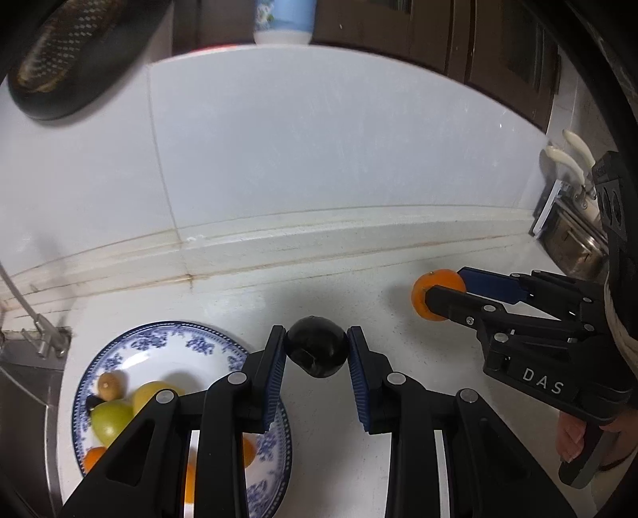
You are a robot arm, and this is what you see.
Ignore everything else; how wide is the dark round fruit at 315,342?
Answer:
29 mm
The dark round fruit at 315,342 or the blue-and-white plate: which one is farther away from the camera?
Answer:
The blue-and-white plate
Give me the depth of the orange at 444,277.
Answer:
162 mm
